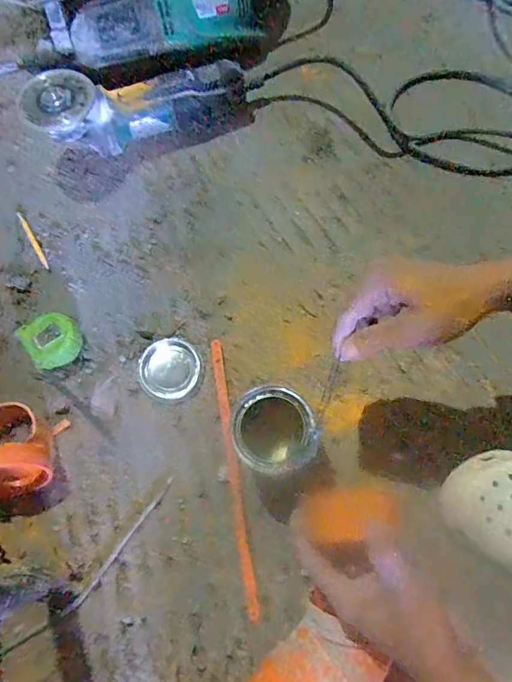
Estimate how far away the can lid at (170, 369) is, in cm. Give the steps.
Endpoints: (170, 337), (170, 402)
True size ≈ 7.9 cm
Size in the image = 402 - 337 = 65 px
Focal length ≈ 460 px
Distance = focal length × true size / size in the image = 460 × 7.9 / 65 = 55.9 cm
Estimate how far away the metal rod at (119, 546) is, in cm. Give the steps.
Endpoints: (172, 479), (61, 616)
True size ≈ 19.5 cm
Size in the image = √((172 - 61)² + (616 - 479)²) = 176 px
Distance = focal length × true size / size in the image = 460 × 19.5 / 176 = 51.0 cm
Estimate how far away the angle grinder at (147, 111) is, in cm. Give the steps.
Endpoints: (19, 111), (244, 105)
True size ≈ 29.9 cm
Size in the image = √((244 - 19)² + (111 - 105)²) = 225 px
Distance = focal length × true size / size in the image = 460 × 29.9 / 225 = 61.1 cm
